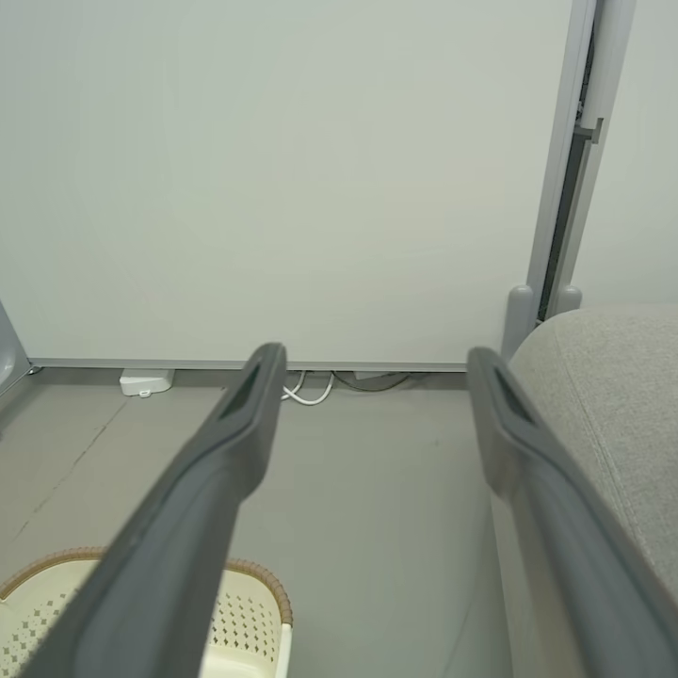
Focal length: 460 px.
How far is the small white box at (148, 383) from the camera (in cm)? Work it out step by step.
Actual size ≈ 9.9 cm
Opposite edges: (120, 383), (171, 383)
Size in the image = 171 − 120 = 51 px
Distance = focal length × actual size / size in the image = 460 × 9.9 / 51 = 89.3 cm
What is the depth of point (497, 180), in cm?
67.4
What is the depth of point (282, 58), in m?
0.601
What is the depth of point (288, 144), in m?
0.659
